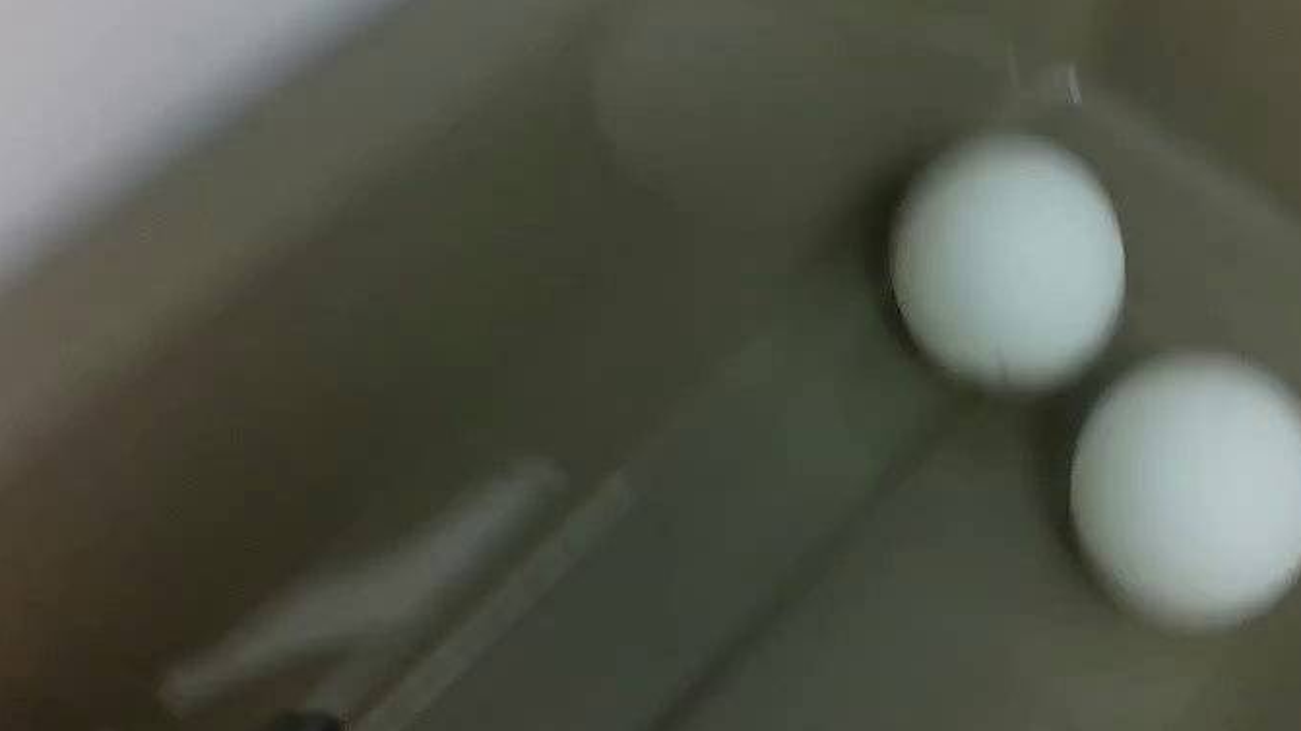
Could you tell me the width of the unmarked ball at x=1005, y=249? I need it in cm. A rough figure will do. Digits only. 4
